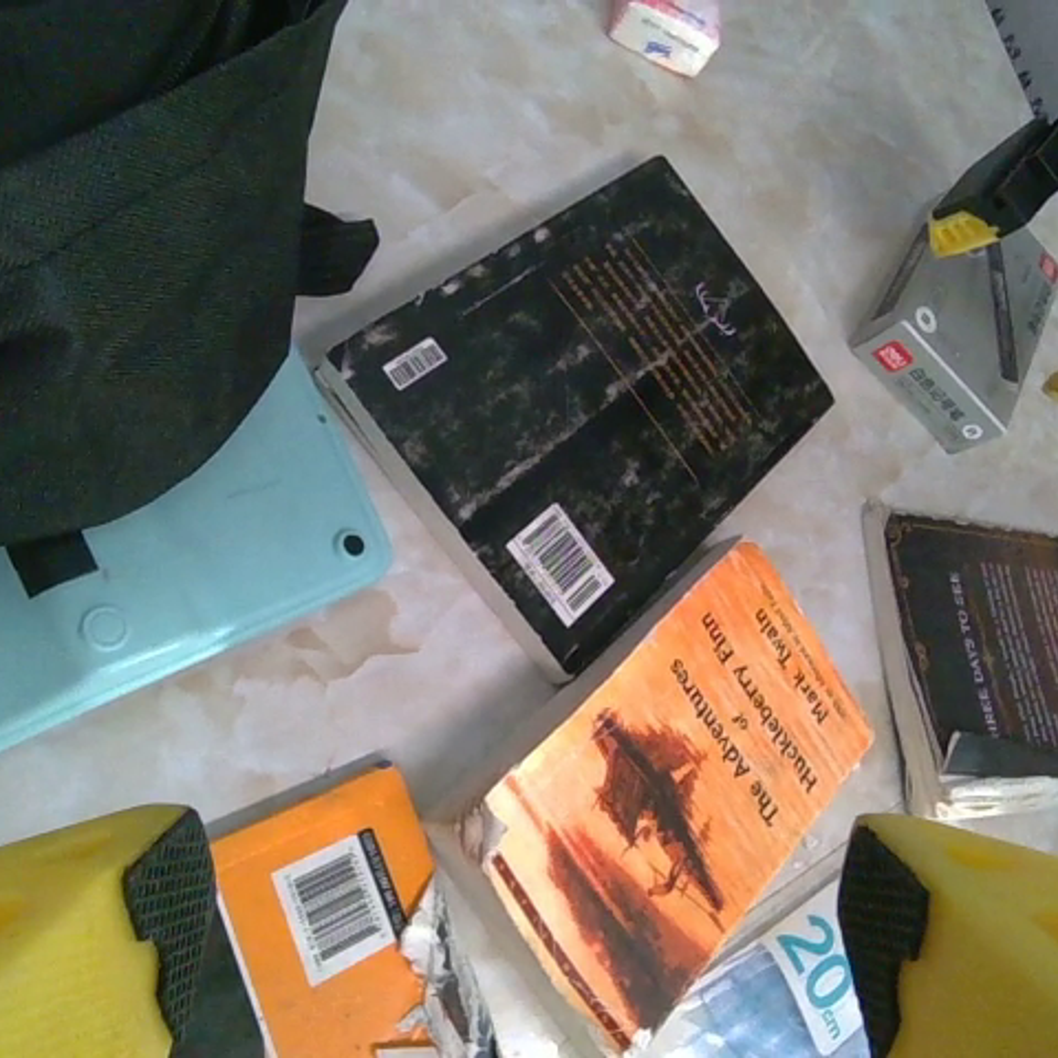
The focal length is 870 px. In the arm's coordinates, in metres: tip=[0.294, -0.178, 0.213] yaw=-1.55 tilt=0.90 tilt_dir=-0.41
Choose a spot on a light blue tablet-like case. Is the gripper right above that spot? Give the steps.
Light blue tablet-like case: pixel (139, 578)
Spot straight below the gripper: (217, 843)
Offset right in the picture ~ -0.035 m
Offset up in the picture ~ 0.071 m
Picture right, in the arm's axes = (cos(yaw), sin(yaw)) = (cos(-1.55), sin(-1.55)) = (0.021, -1.000)
Picture up, in the arm's axes = (-sin(yaw), cos(yaw)) = (1.000, 0.021)
Move = offset right * picture right + offset up * picture up = -0.035 * (0.021, -1.000) + 0.071 * (1.000, 0.021) = (0.070, 0.036) m
Goal = tip + move = (0.294, -0.178) + (0.070, 0.036) = (0.364, -0.142) m
Length of the move = sqrt(0.070**2 + 0.036**2) = 0.079 m
Lined up (within 0.02 m)? 0.079 >= 0.02, so no
